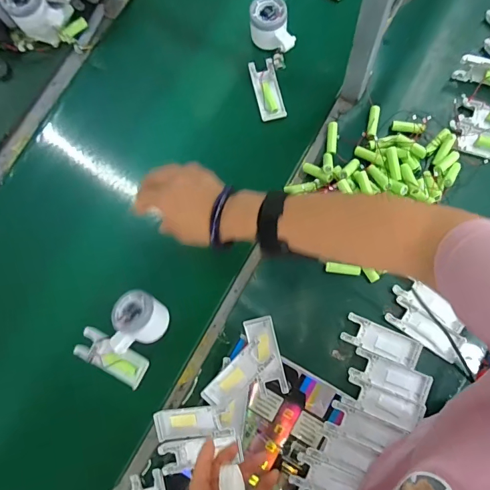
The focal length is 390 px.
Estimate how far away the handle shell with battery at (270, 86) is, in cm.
62.7
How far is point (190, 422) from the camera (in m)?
0.499
